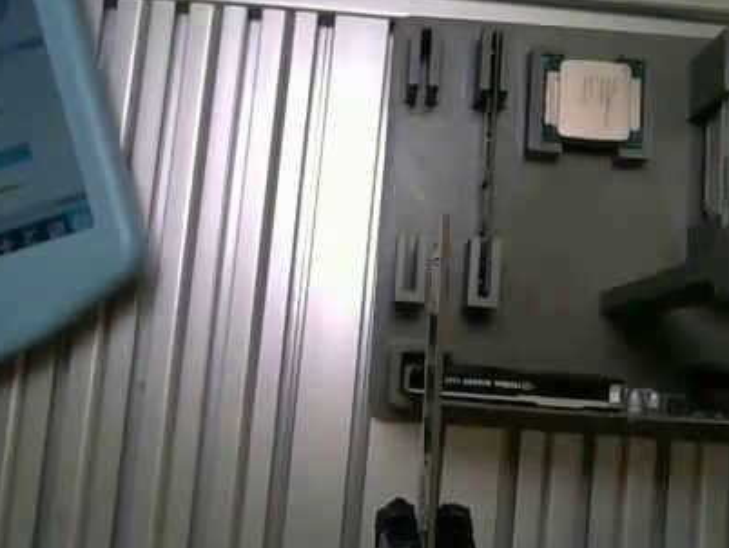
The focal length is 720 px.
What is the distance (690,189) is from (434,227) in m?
0.14

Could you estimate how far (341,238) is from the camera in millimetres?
381

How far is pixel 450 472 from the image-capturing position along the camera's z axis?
0.36 m

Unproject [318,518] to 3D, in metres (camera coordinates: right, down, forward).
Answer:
(-0.024, 0.125, 0.358)

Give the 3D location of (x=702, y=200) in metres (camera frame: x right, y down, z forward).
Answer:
(0.178, -0.038, 0.378)

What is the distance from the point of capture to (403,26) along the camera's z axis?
39.3 cm

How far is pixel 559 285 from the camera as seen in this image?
0.37 metres

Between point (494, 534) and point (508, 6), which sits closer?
point (494, 534)

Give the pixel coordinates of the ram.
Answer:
[436, 352]

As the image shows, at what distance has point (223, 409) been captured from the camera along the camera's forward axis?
1.201ft

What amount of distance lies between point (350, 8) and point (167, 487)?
0.27m

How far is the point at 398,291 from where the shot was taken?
349mm

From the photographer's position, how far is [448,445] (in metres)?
0.37

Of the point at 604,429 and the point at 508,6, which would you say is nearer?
the point at 604,429

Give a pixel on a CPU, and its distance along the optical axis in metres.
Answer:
[595,100], 0.372 metres

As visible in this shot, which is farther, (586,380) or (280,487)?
(280,487)

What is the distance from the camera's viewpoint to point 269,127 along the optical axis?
15.33 inches

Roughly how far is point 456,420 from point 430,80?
173mm

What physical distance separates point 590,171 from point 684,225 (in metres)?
0.06

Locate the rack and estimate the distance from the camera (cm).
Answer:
(566,242), 37.3 cm
